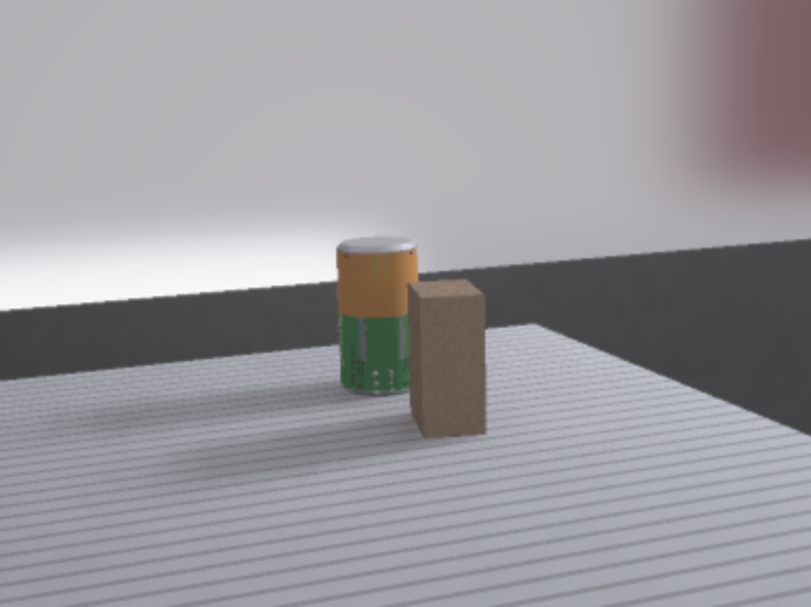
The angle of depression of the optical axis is 11 degrees.
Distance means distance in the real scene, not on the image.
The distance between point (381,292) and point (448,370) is 117 millimeters.
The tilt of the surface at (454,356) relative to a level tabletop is 90 degrees.
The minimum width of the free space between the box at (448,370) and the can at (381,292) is 45 millimeters.
